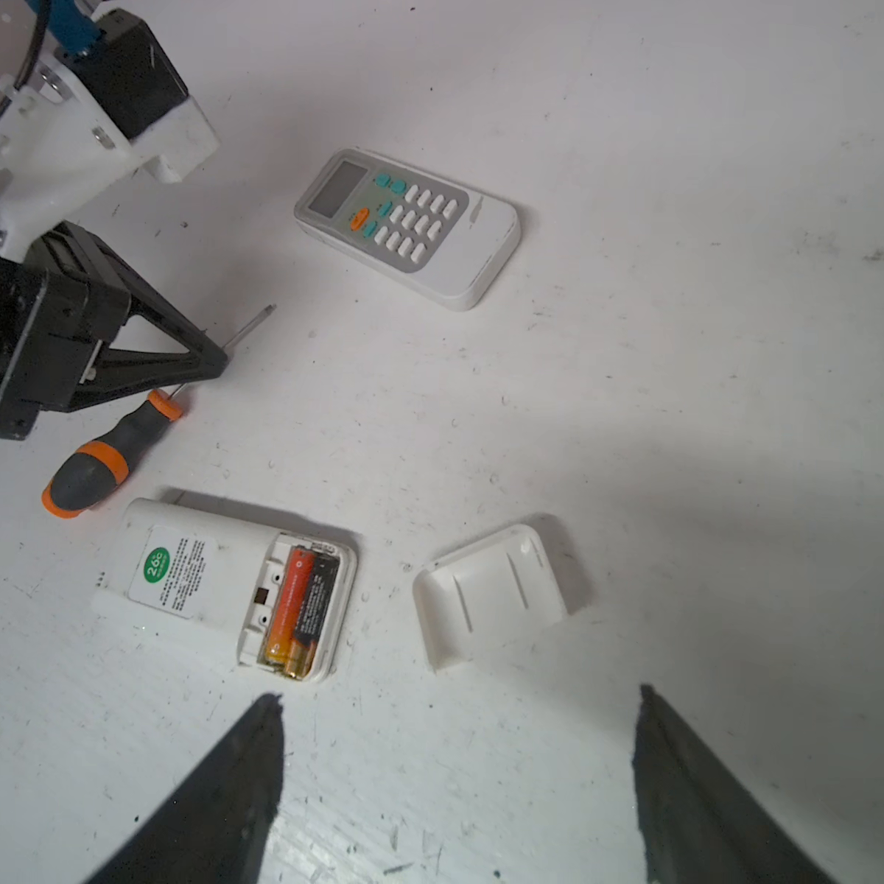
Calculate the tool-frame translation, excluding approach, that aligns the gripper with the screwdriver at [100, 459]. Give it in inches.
7.3 to the left, 1.6 down
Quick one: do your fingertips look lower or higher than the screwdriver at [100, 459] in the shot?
lower
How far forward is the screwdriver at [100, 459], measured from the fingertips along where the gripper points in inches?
6.6
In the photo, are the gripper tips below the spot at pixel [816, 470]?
yes
